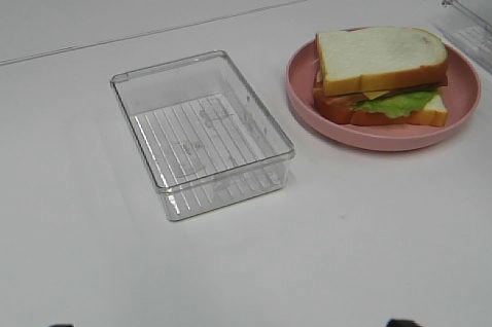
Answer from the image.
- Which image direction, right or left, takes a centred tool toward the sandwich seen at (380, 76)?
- right
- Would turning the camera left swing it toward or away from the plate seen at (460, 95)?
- away from
